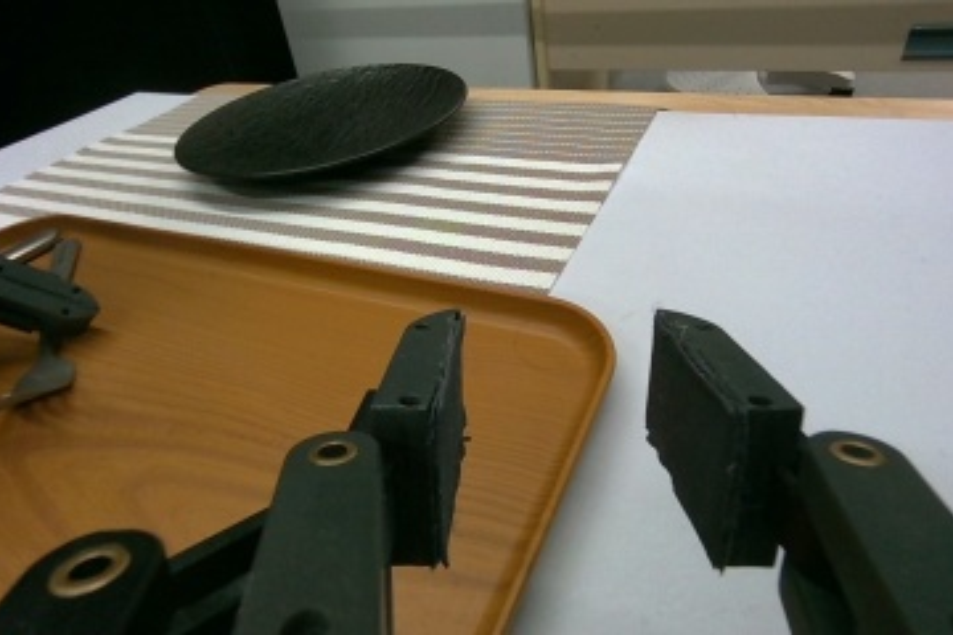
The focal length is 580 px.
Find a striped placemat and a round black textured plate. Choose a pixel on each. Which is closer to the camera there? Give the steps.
Striped placemat: pixel (475, 210), depth: about 31.9 cm
Round black textured plate: pixel (318, 123), depth: about 43.2 cm
Depths: 31.9 < 43.2
Answer: striped placemat
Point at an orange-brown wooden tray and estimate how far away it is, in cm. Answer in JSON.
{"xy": [228, 355], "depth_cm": 24.0}
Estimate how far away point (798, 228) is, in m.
0.270
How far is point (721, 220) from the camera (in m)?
0.283
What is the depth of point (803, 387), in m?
0.195
